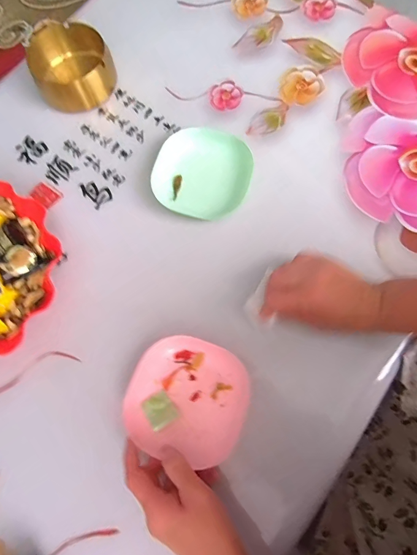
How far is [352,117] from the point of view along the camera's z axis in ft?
1.665

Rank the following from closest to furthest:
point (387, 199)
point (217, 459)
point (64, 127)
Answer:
point (217, 459) → point (387, 199) → point (64, 127)

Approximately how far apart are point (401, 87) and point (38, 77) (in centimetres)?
51.7

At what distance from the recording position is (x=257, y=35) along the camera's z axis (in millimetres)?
554

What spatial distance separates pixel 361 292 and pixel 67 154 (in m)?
0.431

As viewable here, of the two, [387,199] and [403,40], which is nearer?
[387,199]

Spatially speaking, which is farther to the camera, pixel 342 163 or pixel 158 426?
pixel 342 163

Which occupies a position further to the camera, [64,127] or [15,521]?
[64,127]

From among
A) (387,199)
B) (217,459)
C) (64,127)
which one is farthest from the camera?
(64,127)

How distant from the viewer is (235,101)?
52.2 cm

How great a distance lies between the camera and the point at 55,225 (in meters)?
0.474

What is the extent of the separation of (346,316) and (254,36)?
1.510 ft

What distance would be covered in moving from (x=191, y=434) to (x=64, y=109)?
478 millimetres

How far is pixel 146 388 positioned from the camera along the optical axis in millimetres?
404

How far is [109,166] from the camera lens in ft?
1.637

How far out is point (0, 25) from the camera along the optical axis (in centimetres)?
114.2

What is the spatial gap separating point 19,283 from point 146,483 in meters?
0.272

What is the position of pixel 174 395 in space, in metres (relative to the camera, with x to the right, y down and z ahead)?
(-0.039, 0.134, 0.403)

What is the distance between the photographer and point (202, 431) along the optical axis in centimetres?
38.3

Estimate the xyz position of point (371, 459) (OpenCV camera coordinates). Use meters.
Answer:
(0.250, 0.279, 0.544)

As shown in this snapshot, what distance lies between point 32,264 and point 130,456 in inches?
9.72

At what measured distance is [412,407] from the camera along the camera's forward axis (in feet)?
1.355

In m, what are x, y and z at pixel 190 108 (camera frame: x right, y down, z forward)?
(-0.026, -0.248, 0.520)
